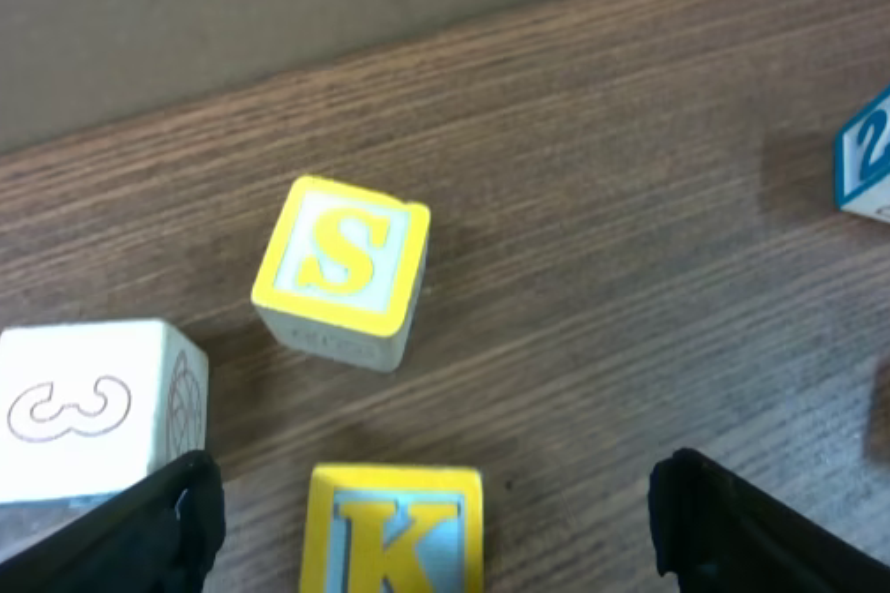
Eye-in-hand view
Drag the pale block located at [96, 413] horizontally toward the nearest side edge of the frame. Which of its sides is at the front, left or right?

Left

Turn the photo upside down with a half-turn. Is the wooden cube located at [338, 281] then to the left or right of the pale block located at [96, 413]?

Left

